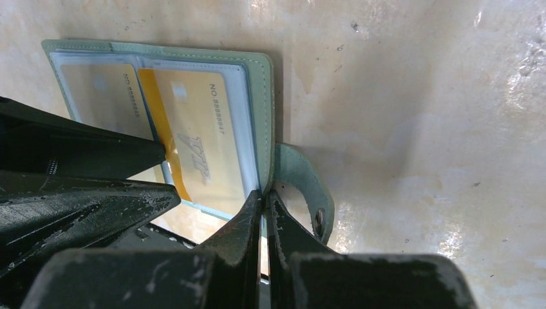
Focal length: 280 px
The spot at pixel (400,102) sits 99mm from the camera.
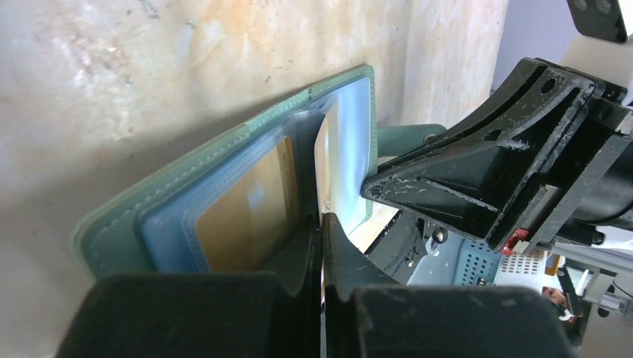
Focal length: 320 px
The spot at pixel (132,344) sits 30mm from the camera.
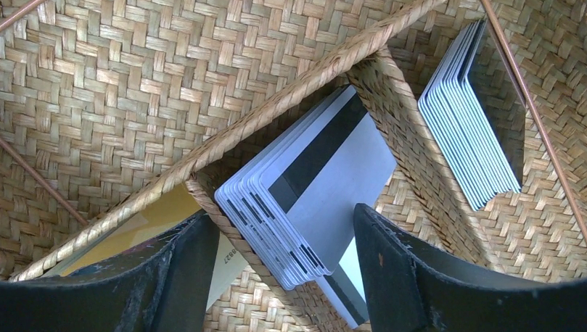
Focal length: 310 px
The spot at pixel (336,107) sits 152mm from the camera.
